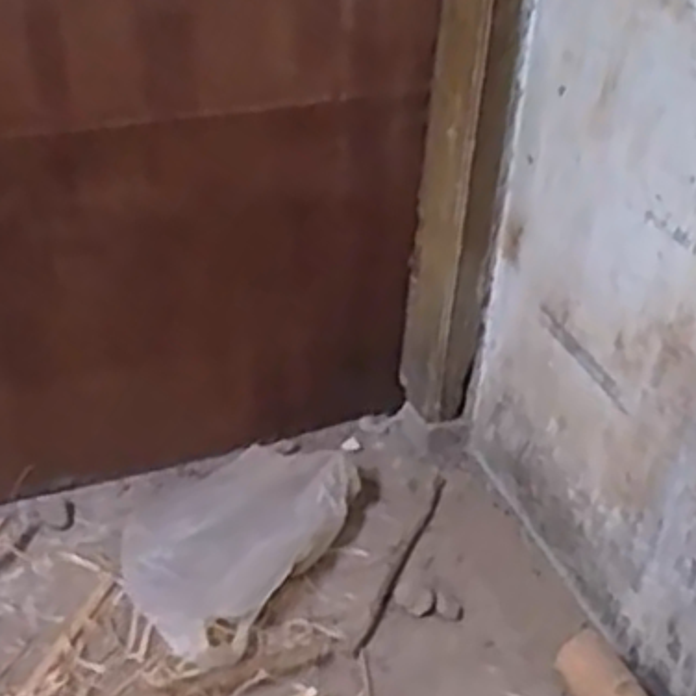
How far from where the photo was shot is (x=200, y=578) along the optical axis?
1.334 m

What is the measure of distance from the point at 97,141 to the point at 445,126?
41.0cm

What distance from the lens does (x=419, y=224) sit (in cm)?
145.9

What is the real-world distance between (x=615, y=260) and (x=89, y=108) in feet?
1.964

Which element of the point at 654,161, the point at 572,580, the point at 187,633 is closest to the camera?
the point at 654,161

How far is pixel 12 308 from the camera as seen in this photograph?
4.436 feet

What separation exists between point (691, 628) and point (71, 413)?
81.0 cm

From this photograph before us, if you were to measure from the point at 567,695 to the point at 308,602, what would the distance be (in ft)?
1.065

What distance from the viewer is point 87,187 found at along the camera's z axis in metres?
1.282

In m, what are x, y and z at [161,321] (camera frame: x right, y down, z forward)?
(-0.238, -0.036, 1.444)

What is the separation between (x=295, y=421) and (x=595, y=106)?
0.662m

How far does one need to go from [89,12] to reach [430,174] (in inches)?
17.93

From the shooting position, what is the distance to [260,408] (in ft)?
5.161

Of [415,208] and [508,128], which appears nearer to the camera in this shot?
[508,128]

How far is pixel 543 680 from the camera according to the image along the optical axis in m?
1.295

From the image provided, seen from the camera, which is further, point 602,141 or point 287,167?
point 287,167

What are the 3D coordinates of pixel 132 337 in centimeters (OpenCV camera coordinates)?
(-27.5, -1.4, 143.9)

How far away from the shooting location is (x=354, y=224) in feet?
4.816

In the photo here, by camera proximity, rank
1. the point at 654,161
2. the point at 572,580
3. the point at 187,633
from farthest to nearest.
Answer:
the point at 572,580
the point at 187,633
the point at 654,161

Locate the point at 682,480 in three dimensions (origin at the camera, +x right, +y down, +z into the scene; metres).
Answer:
(0.346, 0.137, 1.130)

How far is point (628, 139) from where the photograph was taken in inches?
44.04

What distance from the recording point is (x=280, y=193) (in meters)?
1.393

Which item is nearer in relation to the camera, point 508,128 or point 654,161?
point 654,161
